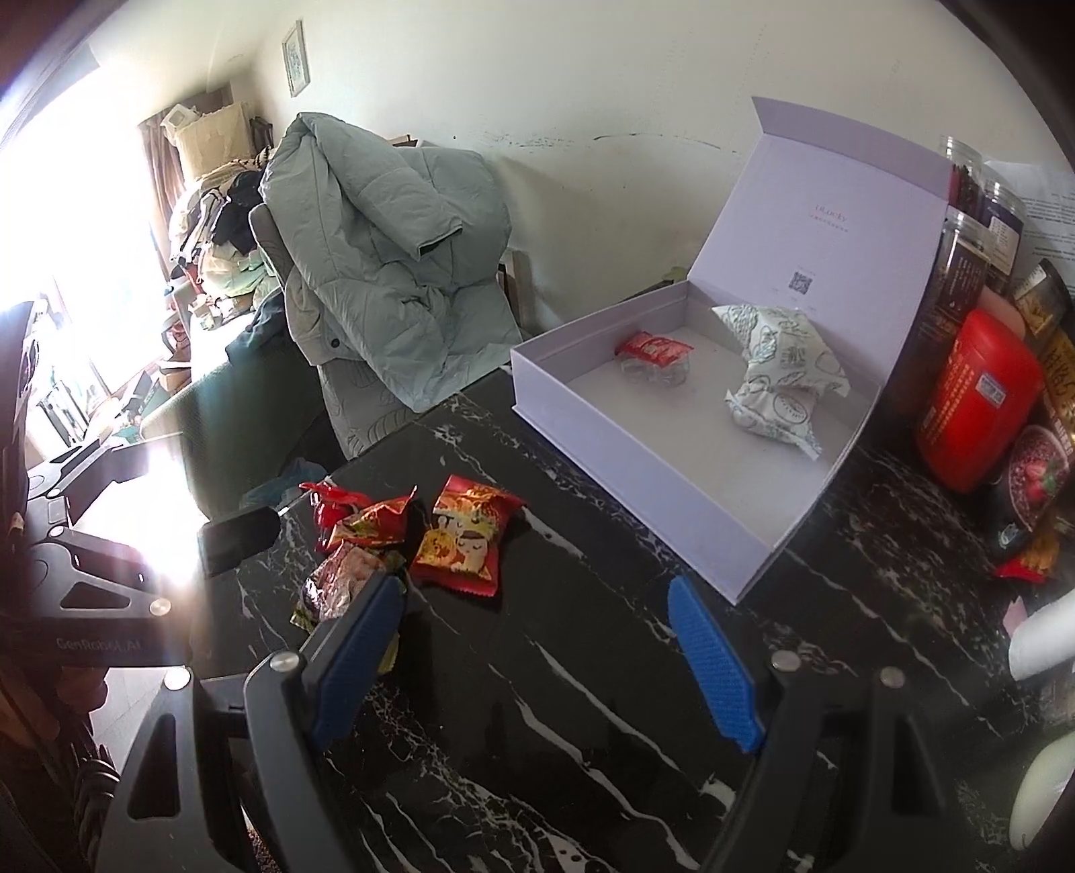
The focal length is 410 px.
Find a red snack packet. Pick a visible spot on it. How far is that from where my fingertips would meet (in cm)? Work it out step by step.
Where the fingertips would meet: at (537, 579), depth ≈ 12.9 cm
Red snack packet: at (457, 556), depth ≈ 22.9 cm
Ahead = object depth - fingertip depth = 22.9 - 12.9 = 10.0 cm
Right of the fingertips ≈ -4.5 cm
Down from the fingertips ≈ 1.5 cm
Total distance = √(ahead² + right² + down²) = √(10.0² + (-4.5)² + 1.5²) = 11.1 cm
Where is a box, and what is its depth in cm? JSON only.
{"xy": [830, 222], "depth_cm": 26.5}
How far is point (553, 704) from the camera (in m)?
0.187
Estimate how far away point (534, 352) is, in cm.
31.0
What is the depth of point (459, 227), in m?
0.679
